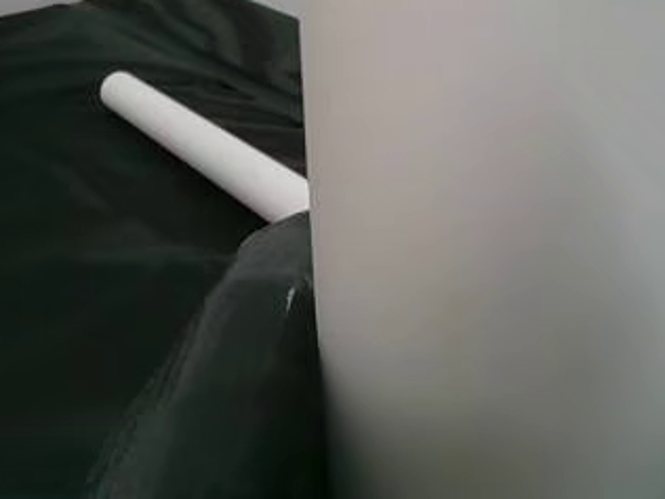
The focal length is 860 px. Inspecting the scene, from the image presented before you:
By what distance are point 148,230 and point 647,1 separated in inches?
16.99

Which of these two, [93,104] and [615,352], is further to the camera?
[93,104]

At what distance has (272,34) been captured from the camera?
685 millimetres

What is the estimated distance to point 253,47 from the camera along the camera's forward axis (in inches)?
26.07

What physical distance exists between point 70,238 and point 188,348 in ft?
1.341

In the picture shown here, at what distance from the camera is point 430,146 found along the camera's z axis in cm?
5.6

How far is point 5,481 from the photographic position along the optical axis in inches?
13.27

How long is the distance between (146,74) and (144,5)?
13.1 cm

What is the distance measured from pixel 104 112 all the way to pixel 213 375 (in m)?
0.524

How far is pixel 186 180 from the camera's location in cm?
50.7

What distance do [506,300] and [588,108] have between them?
1.4cm

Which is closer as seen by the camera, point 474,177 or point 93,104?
point 474,177

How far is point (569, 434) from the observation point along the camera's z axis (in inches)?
2.42

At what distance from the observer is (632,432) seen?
0.063m

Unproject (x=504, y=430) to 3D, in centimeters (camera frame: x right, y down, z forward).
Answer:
(1.2, 1.3, 6.2)

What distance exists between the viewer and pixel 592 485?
6.4cm

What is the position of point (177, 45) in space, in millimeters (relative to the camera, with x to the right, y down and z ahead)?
(-118, -157, 654)

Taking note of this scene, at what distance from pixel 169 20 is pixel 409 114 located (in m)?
0.675

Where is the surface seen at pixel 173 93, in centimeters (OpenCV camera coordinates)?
(-10.8, -10.7, 58.6)

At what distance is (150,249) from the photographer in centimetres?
45.4
